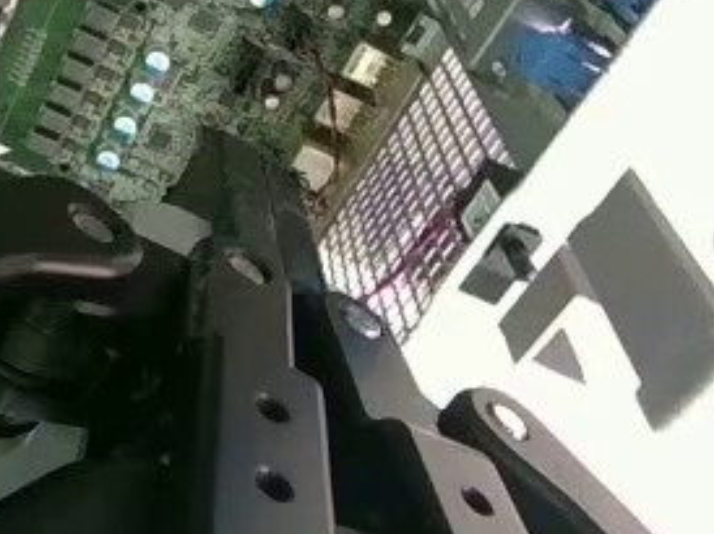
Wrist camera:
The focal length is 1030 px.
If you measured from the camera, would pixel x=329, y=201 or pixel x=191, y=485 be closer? pixel x=191, y=485
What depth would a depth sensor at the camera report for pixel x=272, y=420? 95mm
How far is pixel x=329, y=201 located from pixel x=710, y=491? 267mm
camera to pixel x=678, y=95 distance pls 206mm
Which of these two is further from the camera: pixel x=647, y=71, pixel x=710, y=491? pixel x=710, y=491
